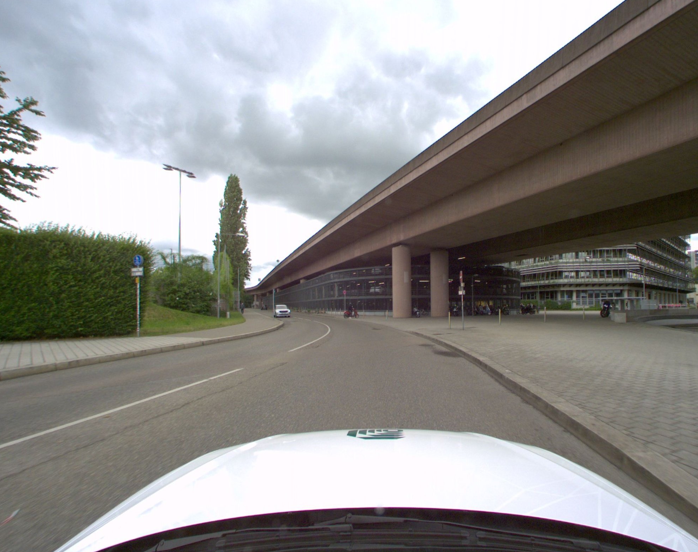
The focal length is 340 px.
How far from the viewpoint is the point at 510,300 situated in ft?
169

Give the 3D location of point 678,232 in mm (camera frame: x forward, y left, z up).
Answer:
(28746, -29248, 3804)

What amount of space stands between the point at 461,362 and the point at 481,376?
5.28 feet

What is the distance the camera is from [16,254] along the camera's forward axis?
1218 cm

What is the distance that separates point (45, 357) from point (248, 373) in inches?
219

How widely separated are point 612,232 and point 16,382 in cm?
3807

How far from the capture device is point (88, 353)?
980cm

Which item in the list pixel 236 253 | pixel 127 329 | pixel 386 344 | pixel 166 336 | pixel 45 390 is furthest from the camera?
pixel 236 253

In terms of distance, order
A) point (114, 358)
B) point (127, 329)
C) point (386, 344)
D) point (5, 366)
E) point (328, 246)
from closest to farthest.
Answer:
point (5, 366), point (114, 358), point (386, 344), point (127, 329), point (328, 246)

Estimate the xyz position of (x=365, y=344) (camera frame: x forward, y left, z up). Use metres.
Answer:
(12.62, -0.68, -2.51)

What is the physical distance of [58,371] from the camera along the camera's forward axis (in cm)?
805

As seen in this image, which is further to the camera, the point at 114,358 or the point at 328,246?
the point at 328,246

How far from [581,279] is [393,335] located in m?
71.1

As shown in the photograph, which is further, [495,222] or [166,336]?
[495,222]

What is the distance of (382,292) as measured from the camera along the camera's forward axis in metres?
44.9

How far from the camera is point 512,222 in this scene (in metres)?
26.2

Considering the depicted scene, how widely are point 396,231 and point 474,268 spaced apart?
14122mm

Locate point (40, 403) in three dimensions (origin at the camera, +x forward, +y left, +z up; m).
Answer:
(5.46, 4.70, -1.94)

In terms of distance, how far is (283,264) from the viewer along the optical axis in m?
79.8

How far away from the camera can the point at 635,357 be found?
24.4 ft

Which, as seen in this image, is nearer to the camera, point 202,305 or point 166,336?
point 166,336

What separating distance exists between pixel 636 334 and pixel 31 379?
17.4 meters

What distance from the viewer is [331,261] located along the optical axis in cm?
5761
